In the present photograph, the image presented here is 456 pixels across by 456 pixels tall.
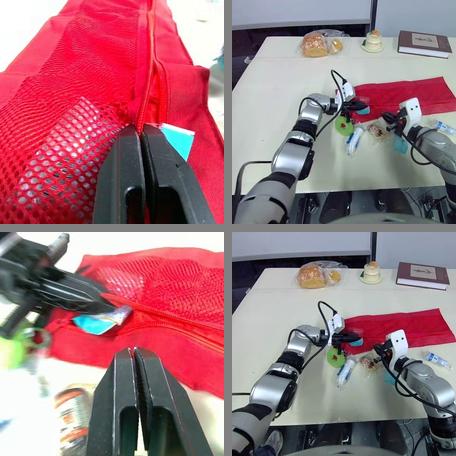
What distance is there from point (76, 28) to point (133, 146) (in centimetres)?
14.0

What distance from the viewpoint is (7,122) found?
10.3cm

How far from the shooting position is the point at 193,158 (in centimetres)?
10.3

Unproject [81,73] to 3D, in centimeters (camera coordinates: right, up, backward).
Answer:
(-2.1, 2.7, -13.0)

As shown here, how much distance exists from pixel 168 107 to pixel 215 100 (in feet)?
0.269

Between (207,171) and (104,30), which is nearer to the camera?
(207,171)

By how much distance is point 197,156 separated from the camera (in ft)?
0.346

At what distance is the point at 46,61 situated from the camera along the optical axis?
0.480 ft

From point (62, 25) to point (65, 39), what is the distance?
2.2 centimetres

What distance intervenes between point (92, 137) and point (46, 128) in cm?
2.5

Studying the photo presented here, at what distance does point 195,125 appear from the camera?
0.386 feet

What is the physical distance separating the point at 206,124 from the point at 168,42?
0.091m

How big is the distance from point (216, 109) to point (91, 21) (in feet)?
0.465

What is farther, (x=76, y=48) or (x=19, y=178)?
(x=76, y=48)

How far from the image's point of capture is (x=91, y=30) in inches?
6.47

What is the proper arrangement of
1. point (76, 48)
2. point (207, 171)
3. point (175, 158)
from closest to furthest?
point (175, 158) < point (207, 171) < point (76, 48)

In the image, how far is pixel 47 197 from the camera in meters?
0.076

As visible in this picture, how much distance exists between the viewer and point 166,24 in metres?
0.195

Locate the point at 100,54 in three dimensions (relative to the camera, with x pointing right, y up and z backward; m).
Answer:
(-0.009, 0.046, -0.145)

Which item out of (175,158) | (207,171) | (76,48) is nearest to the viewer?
(175,158)

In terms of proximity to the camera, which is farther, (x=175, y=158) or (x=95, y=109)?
(x=95, y=109)

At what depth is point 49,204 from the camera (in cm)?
7.5

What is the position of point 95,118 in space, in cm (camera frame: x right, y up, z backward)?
(-0.9, -0.4, -10.3)
